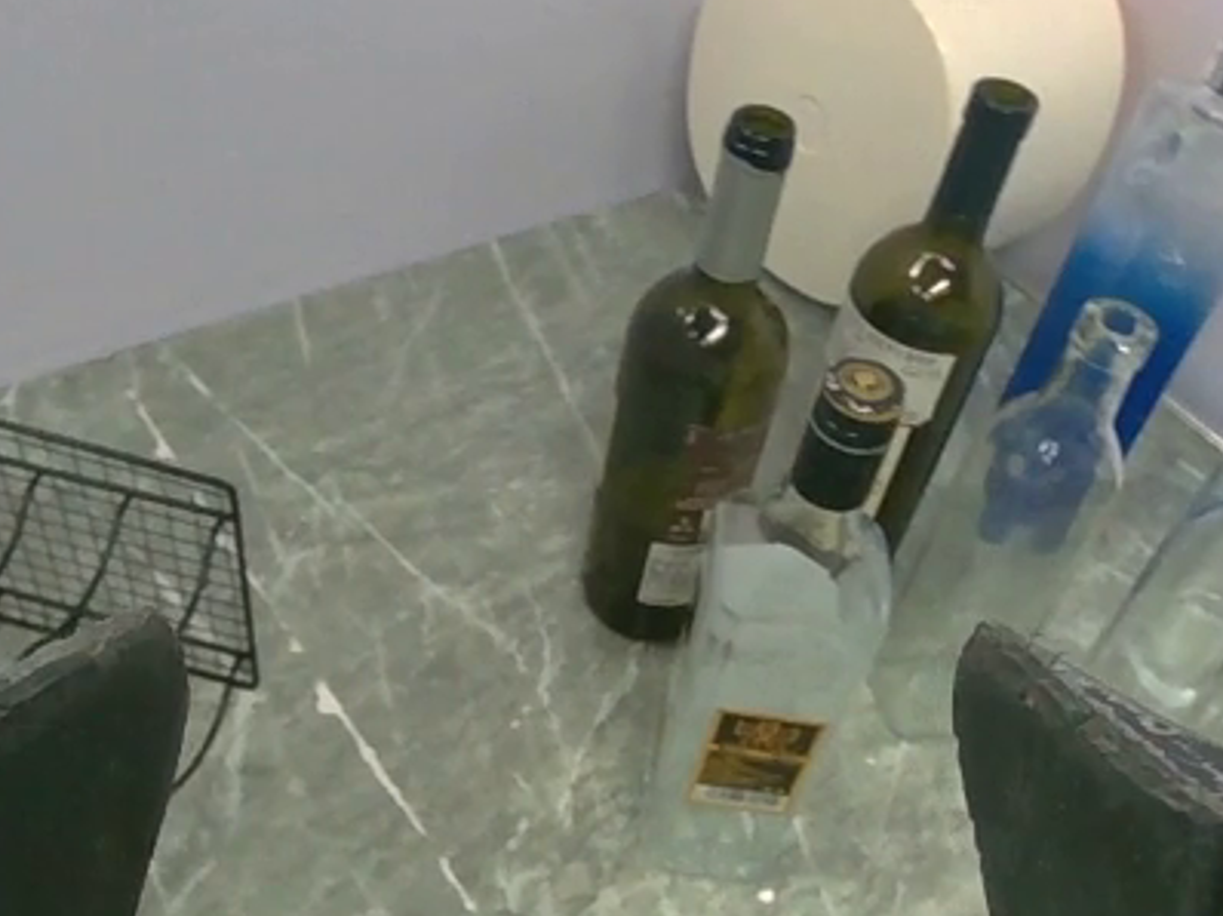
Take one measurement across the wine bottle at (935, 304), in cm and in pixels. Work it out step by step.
Physical span ≈ 7.1 cm
Edges: (854, 270), (993, 329)
Span in pixels = √((993 - 854)² + (329 - 270)²) = 151 px
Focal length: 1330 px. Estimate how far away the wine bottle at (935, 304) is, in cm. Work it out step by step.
Depth = focal length × physical span / span in pixels = 1330 × 7.1 / 151 = 62.5 cm
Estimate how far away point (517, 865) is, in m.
0.602
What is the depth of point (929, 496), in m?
0.811
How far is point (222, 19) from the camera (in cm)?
71.0
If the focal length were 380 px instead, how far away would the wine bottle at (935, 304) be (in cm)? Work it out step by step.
Depth = focal length × physical span / span in pixels = 380 × 7.1 / 151 = 17.9 cm
